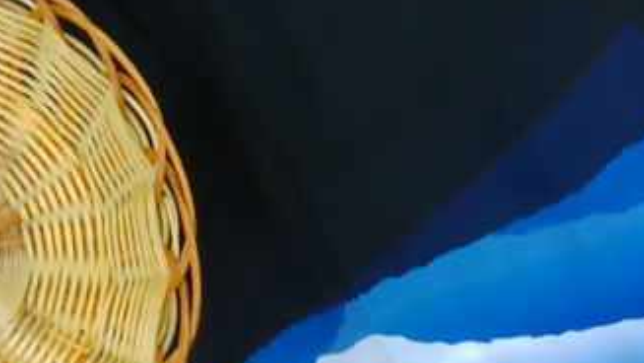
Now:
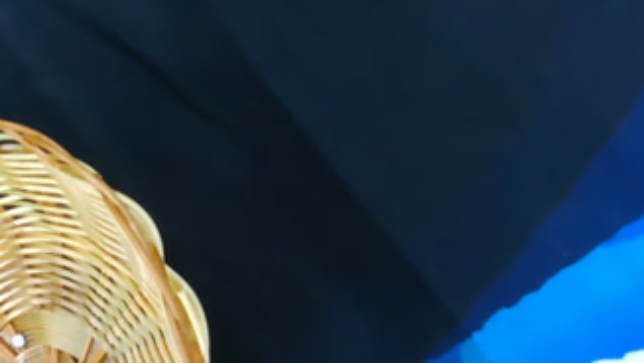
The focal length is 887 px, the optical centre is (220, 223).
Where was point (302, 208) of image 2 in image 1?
[221, 144]
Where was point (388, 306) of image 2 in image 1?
[285, 256]
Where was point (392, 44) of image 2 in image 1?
[341, 2]
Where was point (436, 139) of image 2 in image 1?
[363, 103]
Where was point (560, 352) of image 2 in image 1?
[435, 325]
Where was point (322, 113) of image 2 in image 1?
[259, 55]
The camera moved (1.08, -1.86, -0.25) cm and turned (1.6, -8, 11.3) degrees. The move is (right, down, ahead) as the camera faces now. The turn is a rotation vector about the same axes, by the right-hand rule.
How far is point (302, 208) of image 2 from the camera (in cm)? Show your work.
In image 1: (221, 144)
Lens distortion: small
Without the rotation = (221, 144) rotated by (-1.6, 8, -11.3) degrees = (331, 157)
Shift in y = 157 - 208 = -51 px
Pixels from centre = 157 - 223 = -66 px
Depth = (focal length * move down - pixels from centre * move ahead) / shift = (887 * (-1.86) - (-66) * (-0.25)) / (-51) = (-1649.82 - 16.5) / (-51) = -1666.32 / (-51) = 32.7 cm
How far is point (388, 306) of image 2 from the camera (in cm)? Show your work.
In image 1: (285, 256)
Lens distortion: small
Without the rotation = (285, 256) rotated by (-1.6, 8, -11.3) degrees = (419, 256)
Shift in y = 256 - 306 = -50 px
Pixels from centre = 256 - 223 = 33 px
Depth = (focal length * move down - pixels from centre * move ahead) / shift = (887 * (-1.86) - 33 * (-0.25)) / (-50) = (-1649.82 - (-8.25)) / (-50) = -1641.57 / (-50) = 32.8 cm
